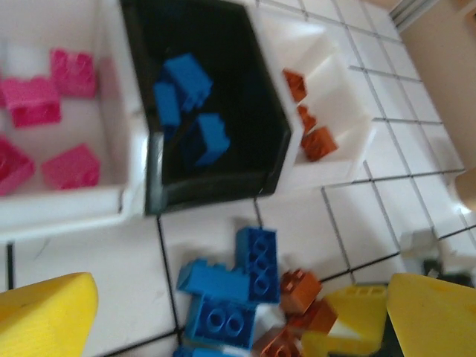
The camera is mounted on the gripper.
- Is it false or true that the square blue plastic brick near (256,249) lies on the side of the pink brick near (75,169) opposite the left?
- True.
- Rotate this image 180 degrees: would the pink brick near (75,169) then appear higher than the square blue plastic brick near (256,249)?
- No.
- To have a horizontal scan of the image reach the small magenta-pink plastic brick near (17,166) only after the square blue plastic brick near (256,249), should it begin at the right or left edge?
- Right.
